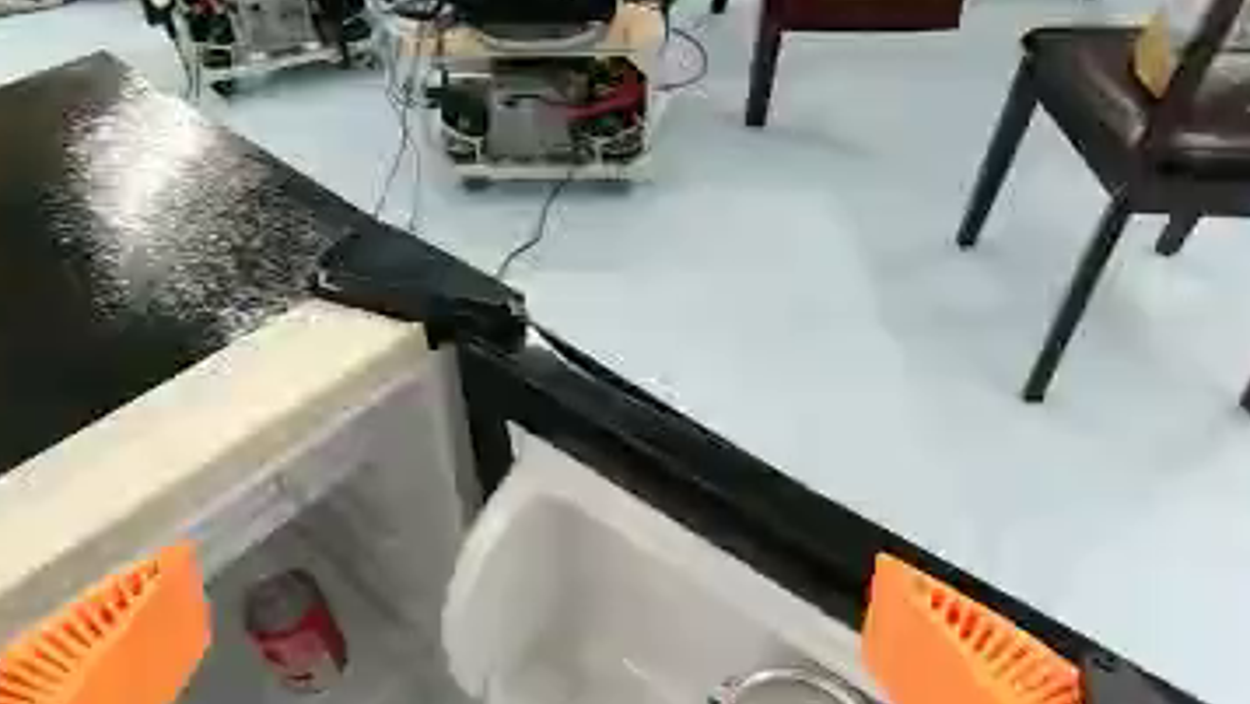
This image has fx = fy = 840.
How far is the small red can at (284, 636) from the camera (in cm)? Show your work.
Real span ≈ 5.9 cm
Opposite edges: (258, 650), (333, 612)
Span in the image = √((333 − 258)² + (650 − 612)²) = 84 px
Distance = focal length × real span / span in the image = 840 × 5.9 / 84 = 59.0 cm
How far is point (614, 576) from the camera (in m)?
0.362
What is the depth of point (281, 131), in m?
2.132
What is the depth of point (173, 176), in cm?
44.6
